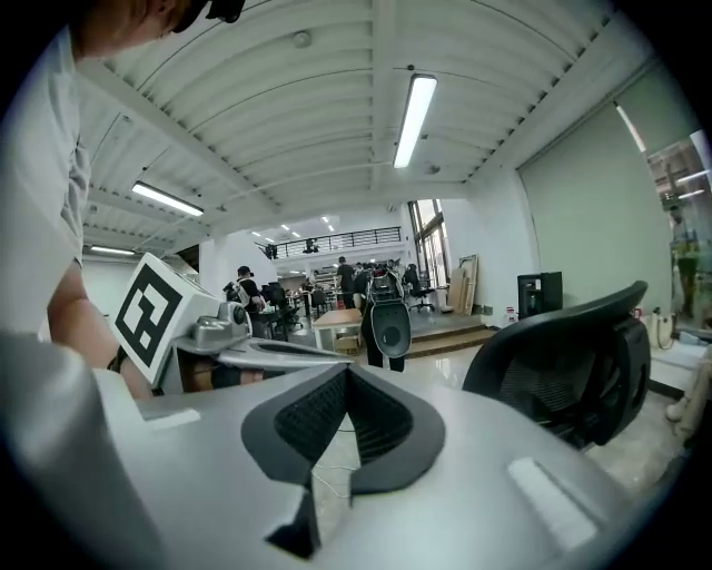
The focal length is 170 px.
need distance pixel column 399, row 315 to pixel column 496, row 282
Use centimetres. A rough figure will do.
248 centimetres
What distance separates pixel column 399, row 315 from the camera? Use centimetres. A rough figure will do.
141 centimetres
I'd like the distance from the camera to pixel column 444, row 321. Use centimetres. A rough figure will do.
312 centimetres
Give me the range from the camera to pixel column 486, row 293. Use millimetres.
2827 millimetres
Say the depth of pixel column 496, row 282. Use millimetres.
2510 millimetres
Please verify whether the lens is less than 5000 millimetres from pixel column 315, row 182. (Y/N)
Y
